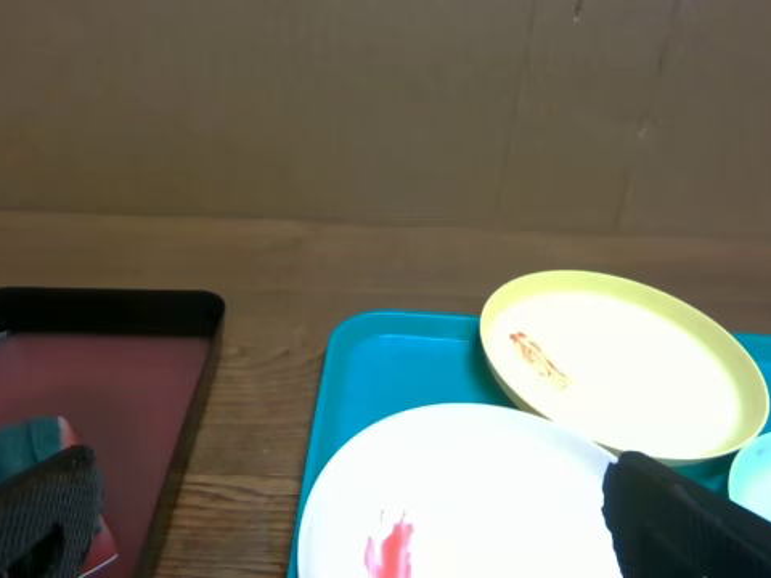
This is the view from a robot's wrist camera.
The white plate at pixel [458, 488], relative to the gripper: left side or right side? right
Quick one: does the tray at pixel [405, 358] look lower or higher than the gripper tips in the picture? higher
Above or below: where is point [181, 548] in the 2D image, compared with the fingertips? below
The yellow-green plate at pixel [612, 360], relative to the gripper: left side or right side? right
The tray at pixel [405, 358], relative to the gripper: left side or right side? right
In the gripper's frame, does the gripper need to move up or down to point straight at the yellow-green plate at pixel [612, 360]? down
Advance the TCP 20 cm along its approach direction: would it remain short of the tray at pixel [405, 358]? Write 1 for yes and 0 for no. 1
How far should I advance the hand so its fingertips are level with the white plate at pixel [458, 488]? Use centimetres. 13.8 cm
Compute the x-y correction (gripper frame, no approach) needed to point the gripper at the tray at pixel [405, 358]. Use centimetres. right: 3.8 cm, down: 14.7 cm
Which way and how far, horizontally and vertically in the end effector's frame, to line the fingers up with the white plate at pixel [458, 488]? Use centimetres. right: 5.7 cm, down: 15.1 cm
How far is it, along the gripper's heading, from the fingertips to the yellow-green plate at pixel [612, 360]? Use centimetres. 25.5 cm
